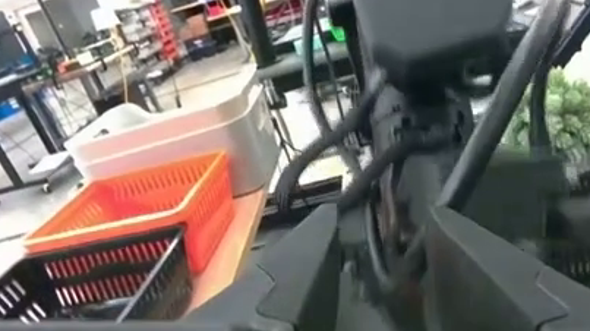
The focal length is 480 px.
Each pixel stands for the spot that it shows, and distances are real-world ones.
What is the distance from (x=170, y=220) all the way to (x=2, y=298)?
143 millimetres

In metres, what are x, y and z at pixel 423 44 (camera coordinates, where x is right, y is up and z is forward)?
(0.051, 0.048, 0.183)

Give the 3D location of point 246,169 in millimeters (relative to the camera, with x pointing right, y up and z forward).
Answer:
(-48, -3, 494)

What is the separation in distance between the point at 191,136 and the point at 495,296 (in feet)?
1.396

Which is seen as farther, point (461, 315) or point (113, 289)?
point (113, 289)

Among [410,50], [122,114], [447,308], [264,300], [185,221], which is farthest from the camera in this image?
[122,114]

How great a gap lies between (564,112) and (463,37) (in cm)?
39.1

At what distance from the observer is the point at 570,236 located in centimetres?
22.7

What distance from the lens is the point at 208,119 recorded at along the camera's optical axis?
1.530ft

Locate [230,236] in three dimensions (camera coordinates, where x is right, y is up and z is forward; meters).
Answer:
(-0.057, -0.063, 0.437)

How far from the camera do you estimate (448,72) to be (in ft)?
0.625

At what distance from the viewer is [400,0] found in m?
0.190

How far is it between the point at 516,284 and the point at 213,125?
16.62 inches

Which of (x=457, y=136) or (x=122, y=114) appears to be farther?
(x=122, y=114)

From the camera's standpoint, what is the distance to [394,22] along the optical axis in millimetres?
188

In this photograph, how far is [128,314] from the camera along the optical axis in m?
0.291

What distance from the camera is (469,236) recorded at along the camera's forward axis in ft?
0.276

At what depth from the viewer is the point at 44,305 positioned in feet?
1.348

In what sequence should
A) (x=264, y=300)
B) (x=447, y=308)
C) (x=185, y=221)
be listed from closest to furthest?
(x=264, y=300) < (x=447, y=308) < (x=185, y=221)

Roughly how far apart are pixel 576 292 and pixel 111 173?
483mm

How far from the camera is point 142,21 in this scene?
187.94 inches

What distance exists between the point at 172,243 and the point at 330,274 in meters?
0.285

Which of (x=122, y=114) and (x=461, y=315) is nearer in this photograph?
(x=461, y=315)
